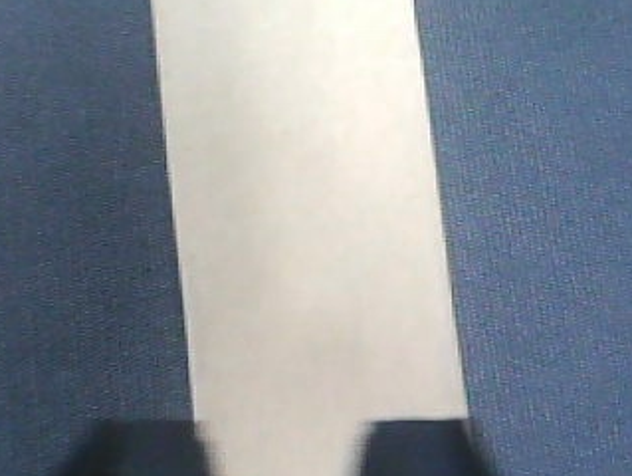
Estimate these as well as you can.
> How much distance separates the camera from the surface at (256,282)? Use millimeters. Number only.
183
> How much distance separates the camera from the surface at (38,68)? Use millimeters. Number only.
342
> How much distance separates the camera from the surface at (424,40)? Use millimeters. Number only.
296
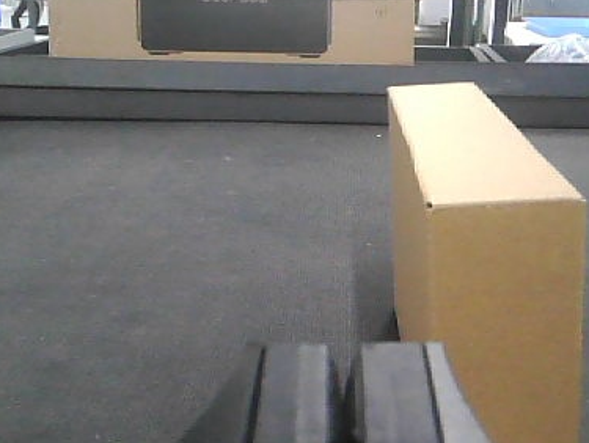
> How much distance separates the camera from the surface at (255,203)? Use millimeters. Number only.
687
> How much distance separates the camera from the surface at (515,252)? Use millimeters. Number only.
267
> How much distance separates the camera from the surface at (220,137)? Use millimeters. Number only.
899
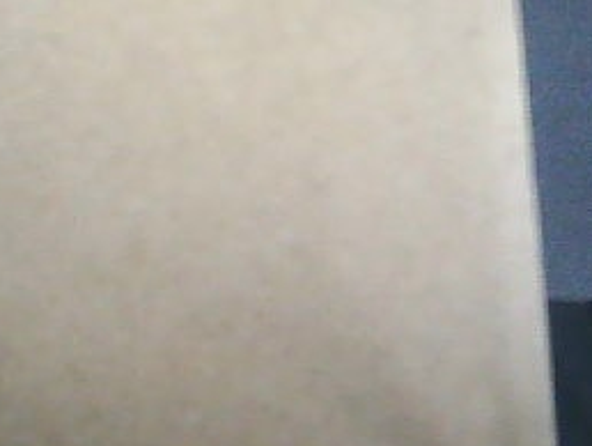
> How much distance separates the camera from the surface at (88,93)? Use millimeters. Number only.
73
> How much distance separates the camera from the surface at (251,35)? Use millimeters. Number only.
74
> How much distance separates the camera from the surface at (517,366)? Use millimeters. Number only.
79
